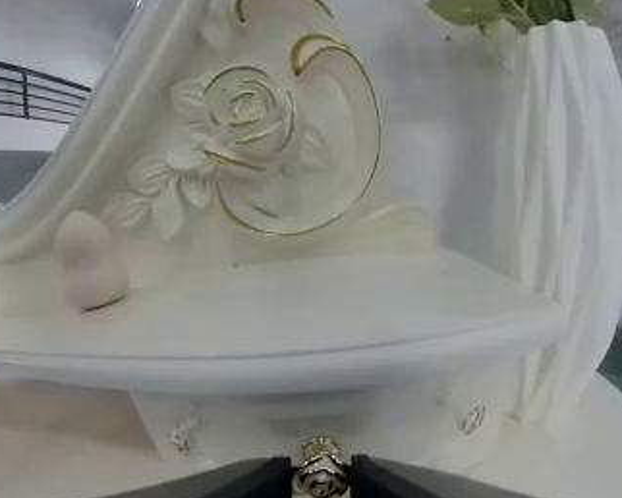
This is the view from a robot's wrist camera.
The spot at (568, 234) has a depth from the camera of 101 millimetres.
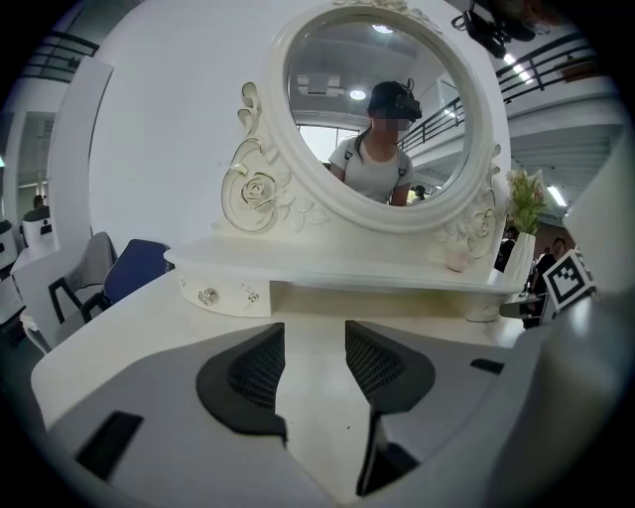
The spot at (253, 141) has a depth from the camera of 230 millimetres.
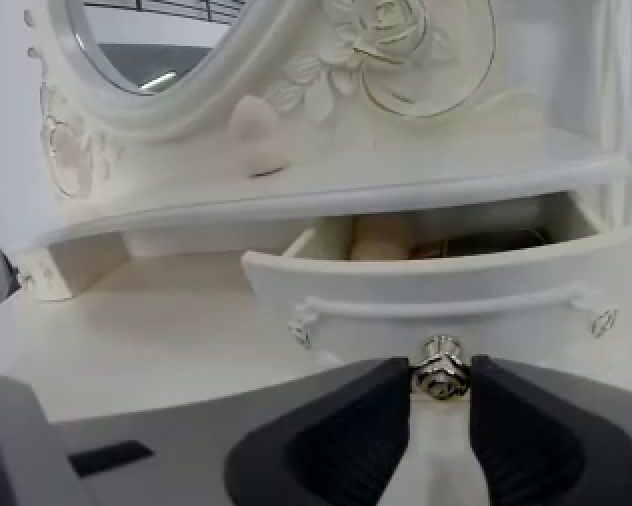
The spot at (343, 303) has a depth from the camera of 123 millimetres.
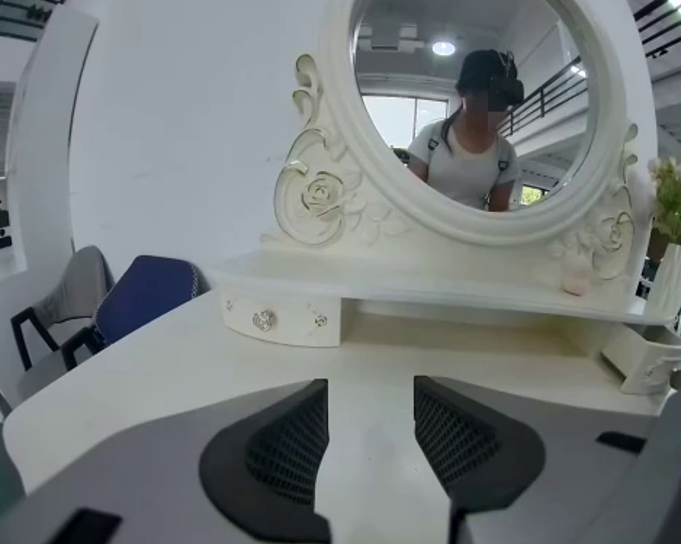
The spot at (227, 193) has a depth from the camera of 408 millimetres.
